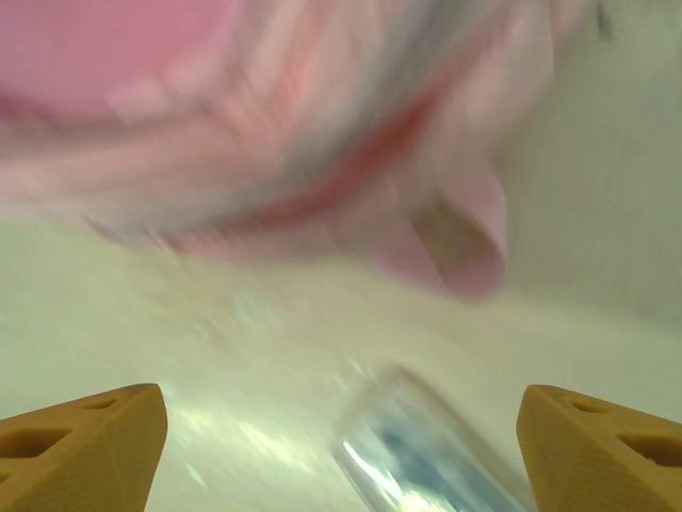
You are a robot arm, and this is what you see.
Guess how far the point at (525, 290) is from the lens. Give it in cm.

About 17 cm.

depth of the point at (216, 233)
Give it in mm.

About 206 mm.

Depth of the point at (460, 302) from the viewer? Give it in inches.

About 7 in.

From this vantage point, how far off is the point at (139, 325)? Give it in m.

About 0.21 m.

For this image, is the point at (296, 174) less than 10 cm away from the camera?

No.

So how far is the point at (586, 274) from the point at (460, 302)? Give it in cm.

About 5 cm.

